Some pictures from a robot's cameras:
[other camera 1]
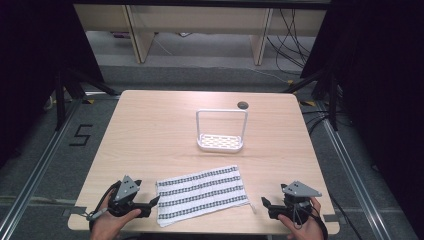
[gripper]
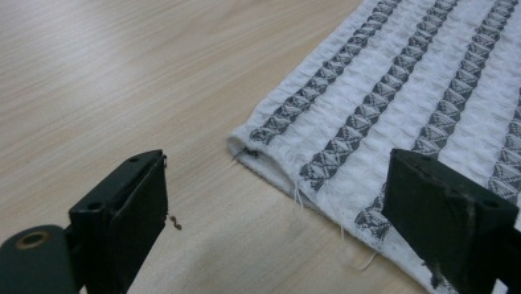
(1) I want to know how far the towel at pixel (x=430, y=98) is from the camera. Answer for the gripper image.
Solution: around 16.1 cm
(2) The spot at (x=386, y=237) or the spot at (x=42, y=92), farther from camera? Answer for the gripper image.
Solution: the spot at (x=42, y=92)
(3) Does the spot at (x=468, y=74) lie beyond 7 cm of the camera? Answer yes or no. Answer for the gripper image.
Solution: yes
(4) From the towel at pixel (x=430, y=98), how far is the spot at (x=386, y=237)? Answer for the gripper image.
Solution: around 8.7 cm
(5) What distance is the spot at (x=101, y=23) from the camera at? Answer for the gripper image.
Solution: around 21.1 cm
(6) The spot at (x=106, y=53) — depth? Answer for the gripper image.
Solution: around 19.1 cm
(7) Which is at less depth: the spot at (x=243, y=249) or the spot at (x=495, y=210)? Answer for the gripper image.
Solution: the spot at (x=495, y=210)
